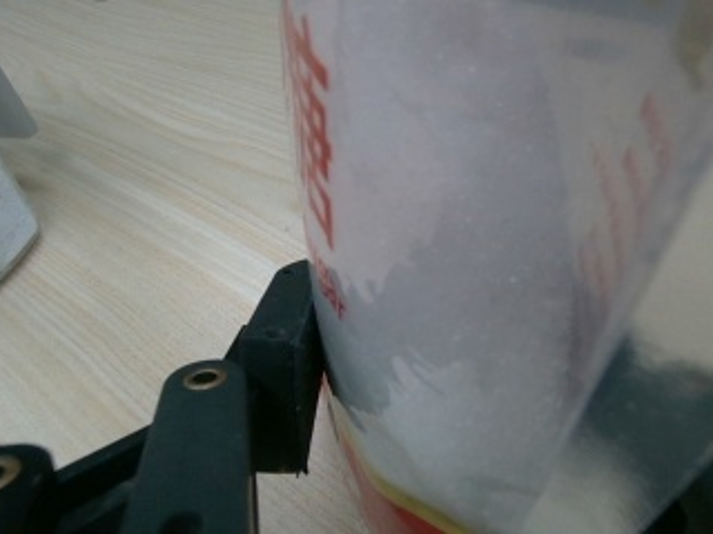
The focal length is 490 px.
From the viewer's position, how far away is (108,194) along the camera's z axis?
9.36 inches

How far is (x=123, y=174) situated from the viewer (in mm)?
250

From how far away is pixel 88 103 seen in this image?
1.028 feet

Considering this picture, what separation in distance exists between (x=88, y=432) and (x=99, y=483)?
95mm

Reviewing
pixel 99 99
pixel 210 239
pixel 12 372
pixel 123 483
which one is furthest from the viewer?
pixel 99 99

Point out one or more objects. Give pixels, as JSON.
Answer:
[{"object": "bag", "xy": [486, 223]}]

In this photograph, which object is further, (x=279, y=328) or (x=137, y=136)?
(x=137, y=136)

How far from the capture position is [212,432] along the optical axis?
61mm

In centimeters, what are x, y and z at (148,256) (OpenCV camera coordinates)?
(-8.6, -0.4, 20.4)

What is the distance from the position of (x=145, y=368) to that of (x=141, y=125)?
7.07 inches

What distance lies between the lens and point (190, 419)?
0.064 metres

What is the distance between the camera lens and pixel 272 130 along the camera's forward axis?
279mm

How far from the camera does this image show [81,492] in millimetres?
65

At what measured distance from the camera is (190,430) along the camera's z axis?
0.062m

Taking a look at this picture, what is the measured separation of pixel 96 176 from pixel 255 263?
11.3 centimetres

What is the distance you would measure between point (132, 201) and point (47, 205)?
40 mm

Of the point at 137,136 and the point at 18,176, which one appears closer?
the point at 18,176

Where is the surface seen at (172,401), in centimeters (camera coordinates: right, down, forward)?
(-2.5, 1.8, 6.6)
